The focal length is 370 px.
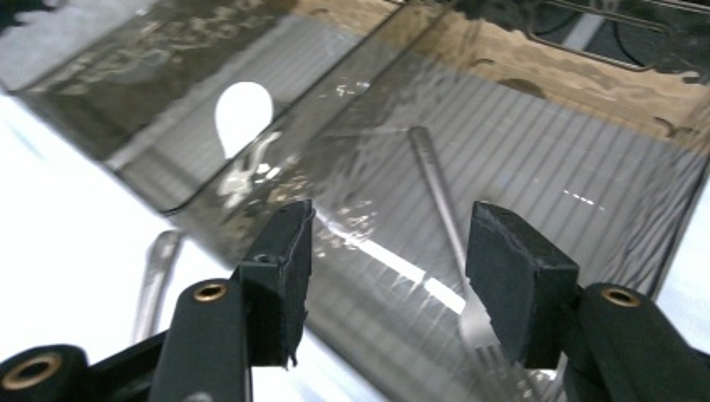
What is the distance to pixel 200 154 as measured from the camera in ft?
0.948

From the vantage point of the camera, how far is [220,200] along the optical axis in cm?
18.3

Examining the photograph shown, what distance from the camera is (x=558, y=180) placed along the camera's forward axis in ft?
0.766

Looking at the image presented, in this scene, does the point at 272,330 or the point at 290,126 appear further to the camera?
the point at 290,126

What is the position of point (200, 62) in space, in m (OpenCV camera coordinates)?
(-0.136, -0.121, 0.318)

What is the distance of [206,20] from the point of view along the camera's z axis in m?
0.305

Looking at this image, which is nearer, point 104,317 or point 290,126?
point 290,126

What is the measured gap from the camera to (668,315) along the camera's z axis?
18.2 cm

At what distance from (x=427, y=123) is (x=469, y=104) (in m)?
0.037

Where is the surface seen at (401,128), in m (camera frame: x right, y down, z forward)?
(0.033, -0.051, 0.258)

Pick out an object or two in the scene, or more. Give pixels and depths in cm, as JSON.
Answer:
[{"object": "spoon", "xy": [241, 108], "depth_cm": 28.3}, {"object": "fork", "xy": [439, 201], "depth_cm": 23.7}, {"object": "knife handle", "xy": [154, 277], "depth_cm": 23.5}]

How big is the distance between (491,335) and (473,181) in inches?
3.87

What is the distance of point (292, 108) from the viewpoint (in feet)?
0.645

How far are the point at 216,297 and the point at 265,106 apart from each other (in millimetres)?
239

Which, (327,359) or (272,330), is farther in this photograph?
(327,359)

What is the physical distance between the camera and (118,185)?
285mm

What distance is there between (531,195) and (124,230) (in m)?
0.281

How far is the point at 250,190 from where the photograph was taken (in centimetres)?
19.0
